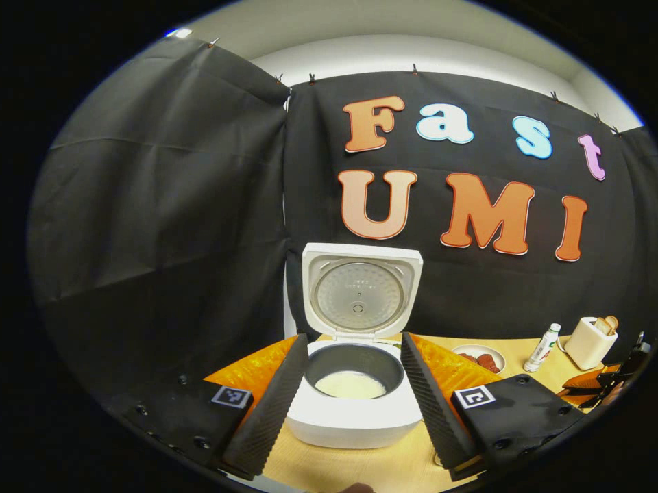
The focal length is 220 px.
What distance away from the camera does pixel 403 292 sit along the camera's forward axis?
1.359ft

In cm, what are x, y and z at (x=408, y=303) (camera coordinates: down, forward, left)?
(13.5, 41.6, -16.1)

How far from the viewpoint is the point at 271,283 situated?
103.4cm

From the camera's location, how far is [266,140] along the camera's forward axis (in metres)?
0.906

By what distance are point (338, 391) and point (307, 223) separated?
83.7 cm

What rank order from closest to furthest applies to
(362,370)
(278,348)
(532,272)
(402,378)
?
(278,348) < (402,378) < (362,370) < (532,272)

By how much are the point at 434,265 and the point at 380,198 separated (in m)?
0.374

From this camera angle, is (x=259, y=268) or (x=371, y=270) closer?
(x=371, y=270)

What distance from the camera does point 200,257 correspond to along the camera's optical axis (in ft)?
2.113

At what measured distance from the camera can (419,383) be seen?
0.293 ft

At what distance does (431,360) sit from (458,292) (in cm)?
79.7

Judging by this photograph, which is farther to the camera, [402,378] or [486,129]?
[486,129]

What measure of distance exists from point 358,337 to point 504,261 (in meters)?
0.647

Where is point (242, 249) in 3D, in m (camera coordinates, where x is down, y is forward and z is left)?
(0.013, 0.846, 0.352)

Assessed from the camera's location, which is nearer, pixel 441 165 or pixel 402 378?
pixel 402 378

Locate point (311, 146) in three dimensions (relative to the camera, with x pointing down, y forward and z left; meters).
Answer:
(-0.573, 1.000, 0.100)

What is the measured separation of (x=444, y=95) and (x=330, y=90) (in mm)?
589

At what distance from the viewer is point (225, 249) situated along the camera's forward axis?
2.475ft

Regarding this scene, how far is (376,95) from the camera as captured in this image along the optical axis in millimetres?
796

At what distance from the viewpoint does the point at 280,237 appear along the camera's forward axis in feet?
3.573

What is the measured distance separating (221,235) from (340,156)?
63.9cm

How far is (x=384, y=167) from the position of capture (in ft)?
2.721

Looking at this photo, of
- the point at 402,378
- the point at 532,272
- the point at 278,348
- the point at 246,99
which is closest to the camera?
the point at 278,348
